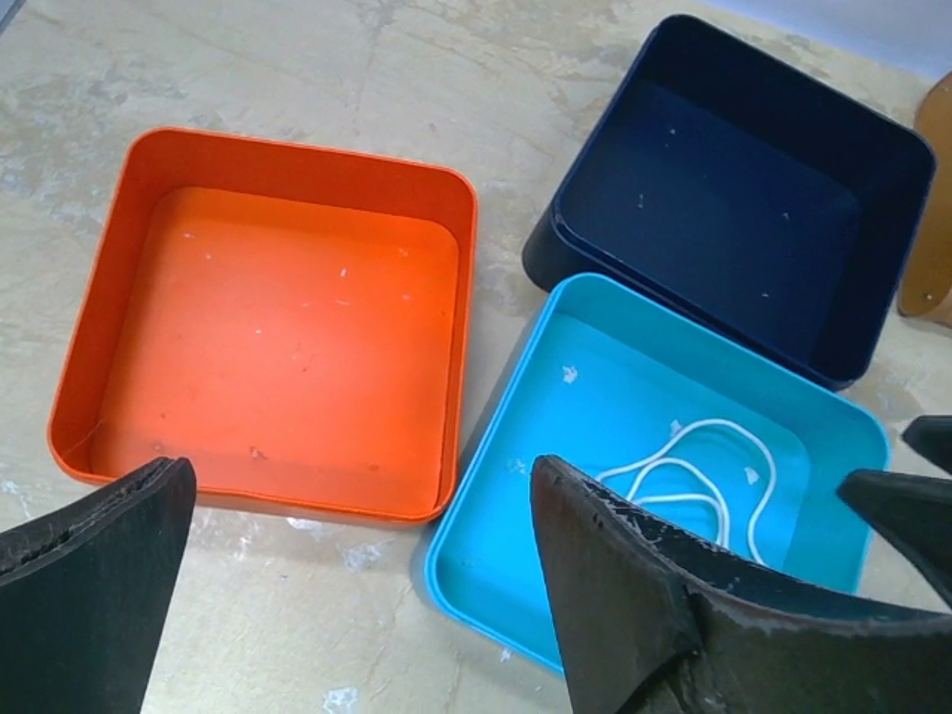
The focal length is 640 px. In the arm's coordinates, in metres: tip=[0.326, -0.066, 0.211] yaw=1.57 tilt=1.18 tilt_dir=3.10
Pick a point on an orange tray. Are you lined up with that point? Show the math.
Orange tray: at (267, 348)
Where the gripper would land if lowered vertically: (337, 541)
Offset right in the picture ~ -0.043 m
Offset up in the picture ~ 0.103 m
Picture right, in the arm's axes = (cos(yaw), sin(yaw)) = (cos(1.57), sin(1.57)) = (0.001, 1.000)
Picture up, in the arm's axes = (-sin(yaw), cos(yaw)) = (-1.000, 0.001)
Move = offset right * picture right + offset up * picture up = -0.043 * (0.001, 1.000) + 0.103 * (-1.000, 0.001) = (-0.103, -0.043) m
Target = tip + move = (0.326, -0.066) + (-0.103, -0.043) = (0.223, -0.109) m
Distance to move = sqrt((-0.103)**2 + (-0.043)**2) = 0.112 m
Lined up (within 0.02 m)? 0.112 >= 0.02, so no
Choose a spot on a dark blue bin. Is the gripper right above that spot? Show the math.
Dark blue bin: at (740, 197)
Where the gripper would land if lowered vertically: (337, 541)
Offset right in the picture ~ 0.257 m
Offset up in the picture ~ 0.219 m
Picture right, in the arm's axes = (cos(yaw), sin(yaw)) = (cos(1.57), sin(1.57)) = (0.001, 1.000)
Picture up, in the arm's axes = (-sin(yaw), cos(yaw)) = (-1.000, 0.001)
Move = offset right * picture right + offset up * picture up = 0.257 * (0.001, 1.000) + 0.219 * (-1.000, 0.001) = (-0.219, 0.257) m
Target = tip + move = (0.326, -0.066) + (-0.219, 0.257) = (0.107, 0.191) m
Distance to move = sqrt((-0.219)**2 + 0.257**2) = 0.338 m
Lined up (within 0.02 m)? 0.338 >= 0.02, so no
